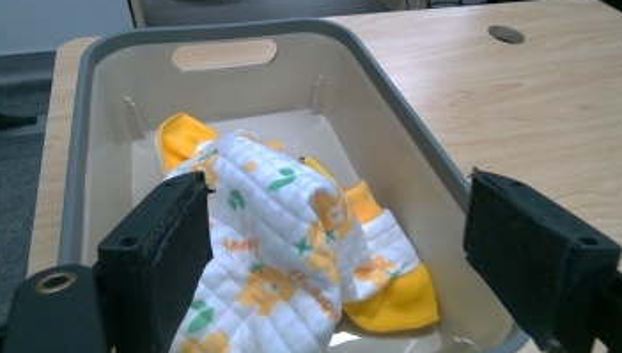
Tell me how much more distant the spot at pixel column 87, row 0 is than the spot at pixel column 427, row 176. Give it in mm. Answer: 940 millimetres
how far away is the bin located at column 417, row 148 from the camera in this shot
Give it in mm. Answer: 236 millimetres
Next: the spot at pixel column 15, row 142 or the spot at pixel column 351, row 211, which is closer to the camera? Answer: the spot at pixel column 351, row 211
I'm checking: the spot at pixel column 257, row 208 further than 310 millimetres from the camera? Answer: no
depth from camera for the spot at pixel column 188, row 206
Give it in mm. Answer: 84 millimetres
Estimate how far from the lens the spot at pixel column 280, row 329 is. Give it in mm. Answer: 169 millimetres
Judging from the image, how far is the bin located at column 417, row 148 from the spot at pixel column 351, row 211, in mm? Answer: 71 millimetres
